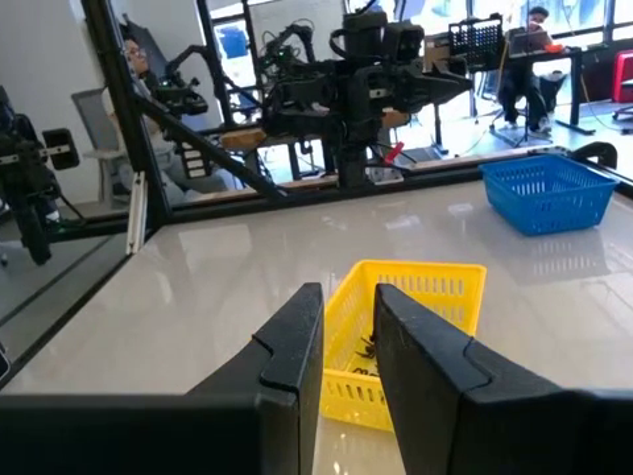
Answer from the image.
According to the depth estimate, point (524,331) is 368 mm from the camera.
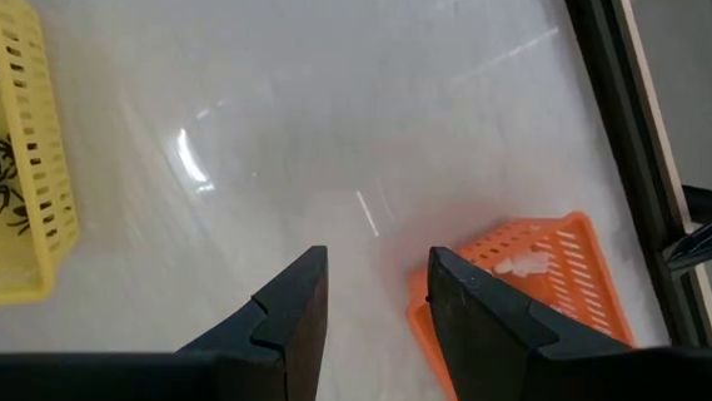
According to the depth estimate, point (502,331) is 69 mm from the camera.
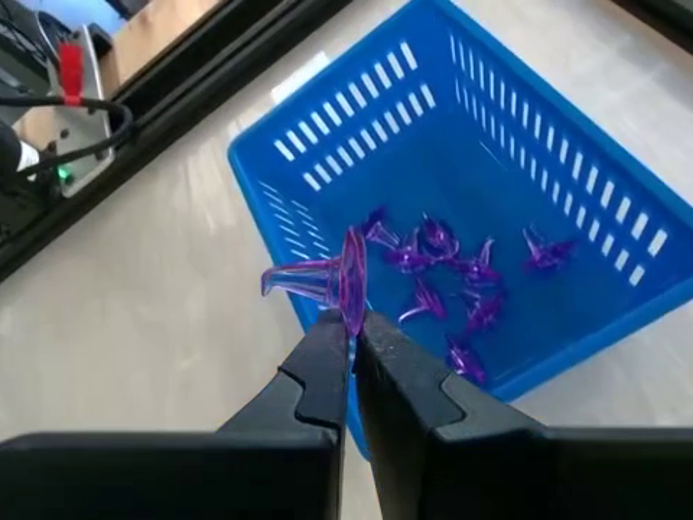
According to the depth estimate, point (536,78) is 162 mm from the camera.
